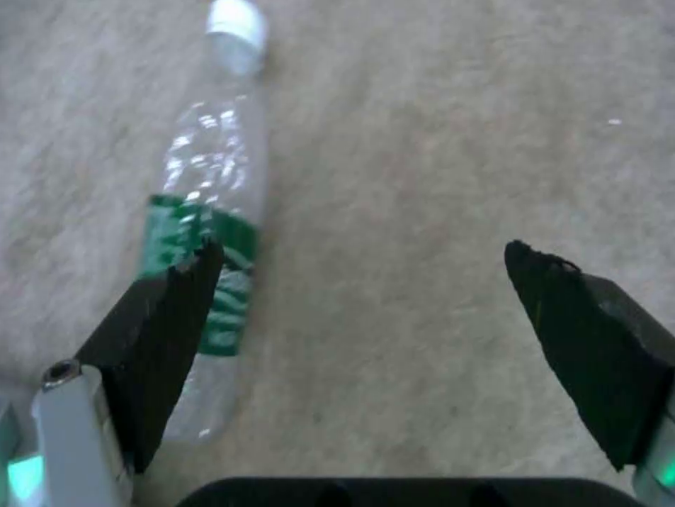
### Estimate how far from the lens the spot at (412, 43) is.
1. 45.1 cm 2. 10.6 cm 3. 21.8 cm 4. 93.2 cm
3

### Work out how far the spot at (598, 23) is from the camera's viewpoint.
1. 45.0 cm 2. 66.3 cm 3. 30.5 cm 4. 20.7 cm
4

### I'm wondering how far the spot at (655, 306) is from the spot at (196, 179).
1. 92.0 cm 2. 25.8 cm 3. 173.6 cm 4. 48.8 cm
2

